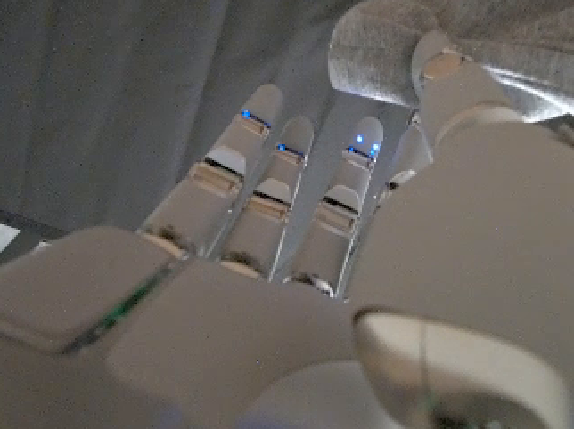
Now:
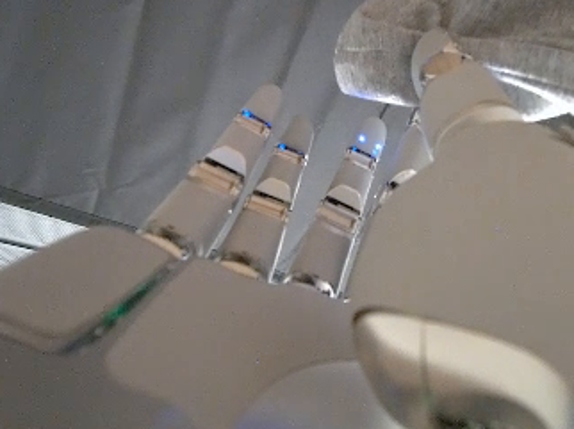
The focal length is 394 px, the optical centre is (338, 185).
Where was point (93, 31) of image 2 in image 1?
[164, 106]
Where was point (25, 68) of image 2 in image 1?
[109, 137]
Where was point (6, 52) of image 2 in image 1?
[95, 124]
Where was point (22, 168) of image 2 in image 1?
[97, 218]
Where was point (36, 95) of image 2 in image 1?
[115, 158]
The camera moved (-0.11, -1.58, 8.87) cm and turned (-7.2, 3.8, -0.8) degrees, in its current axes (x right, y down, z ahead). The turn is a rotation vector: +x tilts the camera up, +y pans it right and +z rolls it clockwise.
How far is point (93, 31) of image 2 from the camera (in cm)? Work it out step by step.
Same point in image 1: (164, 106)
Lens distortion: small, but non-square pixels can throw off triangulation
Depth by eye: about 54.0 cm
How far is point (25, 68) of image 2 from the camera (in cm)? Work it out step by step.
Same point in image 1: (109, 137)
Lens distortion: small, but non-square pixels can throw off triangulation
Depth by eye: about 55.7 cm
